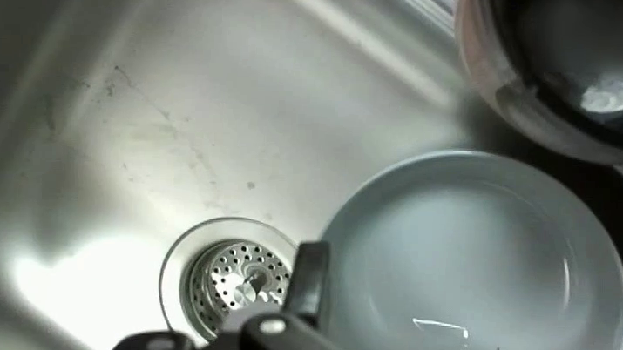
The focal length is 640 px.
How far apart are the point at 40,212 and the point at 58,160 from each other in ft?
0.136

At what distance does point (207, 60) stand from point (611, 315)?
0.945 ft

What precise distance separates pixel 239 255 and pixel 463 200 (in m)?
0.165

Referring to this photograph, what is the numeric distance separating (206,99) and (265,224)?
92 millimetres

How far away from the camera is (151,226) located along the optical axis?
0.463 m

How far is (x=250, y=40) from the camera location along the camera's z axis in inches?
16.29

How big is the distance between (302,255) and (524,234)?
26.4cm

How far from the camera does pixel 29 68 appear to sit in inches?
16.63

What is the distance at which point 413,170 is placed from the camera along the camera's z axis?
37.4 cm

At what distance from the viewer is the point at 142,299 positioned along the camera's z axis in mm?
474

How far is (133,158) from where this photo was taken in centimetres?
45.3

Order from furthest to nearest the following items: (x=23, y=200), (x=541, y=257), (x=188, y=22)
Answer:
(x=23, y=200), (x=188, y=22), (x=541, y=257)

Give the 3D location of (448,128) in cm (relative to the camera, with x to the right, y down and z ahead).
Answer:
(8.7, -3.0, 40.3)

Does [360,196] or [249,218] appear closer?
[360,196]

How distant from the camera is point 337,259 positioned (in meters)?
0.399

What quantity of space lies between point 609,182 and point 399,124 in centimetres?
13.3

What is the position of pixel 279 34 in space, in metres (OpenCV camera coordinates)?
(-0.019, -0.088, 0.408)

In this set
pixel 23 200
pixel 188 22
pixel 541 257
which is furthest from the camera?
pixel 23 200

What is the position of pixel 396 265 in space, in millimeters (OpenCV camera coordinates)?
(54, 58, 404)

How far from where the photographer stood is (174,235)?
461 millimetres

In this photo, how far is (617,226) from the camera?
337 millimetres

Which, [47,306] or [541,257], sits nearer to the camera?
[541,257]

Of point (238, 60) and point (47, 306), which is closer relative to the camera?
point (238, 60)
